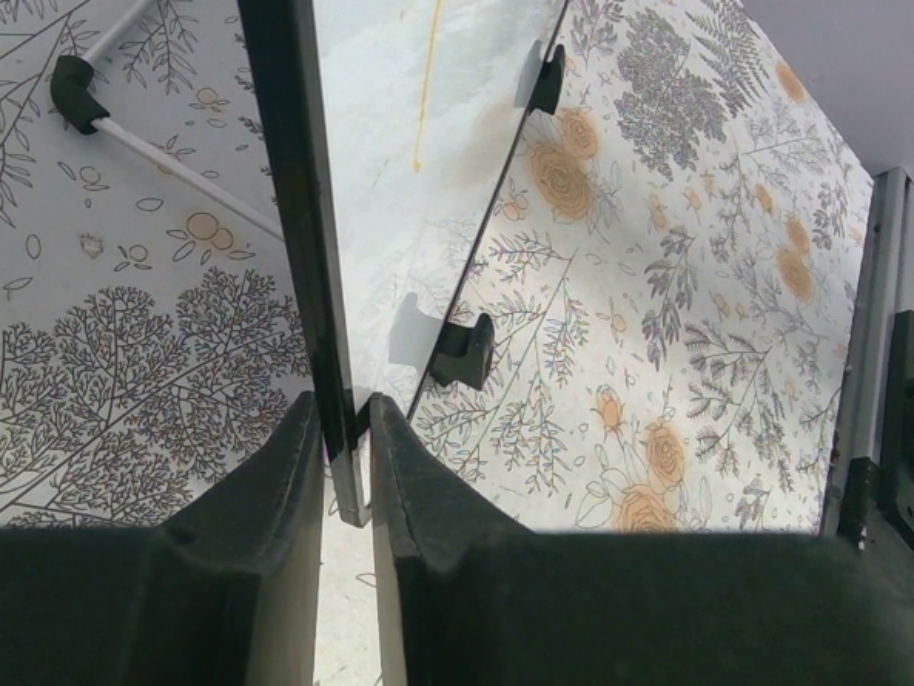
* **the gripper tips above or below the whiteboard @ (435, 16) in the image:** below
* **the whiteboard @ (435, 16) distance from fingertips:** 0.082 m
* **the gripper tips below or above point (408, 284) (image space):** below
